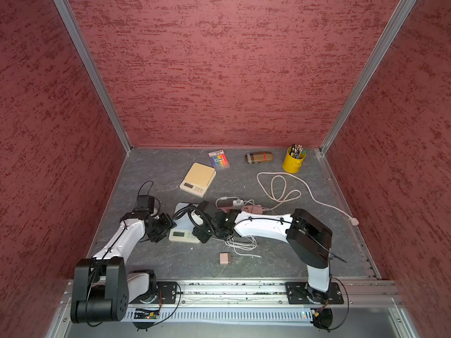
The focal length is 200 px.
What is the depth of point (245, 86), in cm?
95.4
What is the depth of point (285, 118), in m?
1.103
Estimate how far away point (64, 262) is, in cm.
75.3
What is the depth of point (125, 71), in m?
0.907
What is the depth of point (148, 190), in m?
1.046
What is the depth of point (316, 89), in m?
0.972
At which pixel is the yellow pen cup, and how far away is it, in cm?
(294, 156), 102.3 cm
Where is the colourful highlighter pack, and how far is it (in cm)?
(218, 160), 115.6 cm
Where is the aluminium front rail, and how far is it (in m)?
(194, 293), 0.767 m
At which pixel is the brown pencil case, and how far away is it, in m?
(255, 157), 1.161 m
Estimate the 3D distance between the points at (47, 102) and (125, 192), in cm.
50.8
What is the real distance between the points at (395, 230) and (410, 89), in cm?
51.8
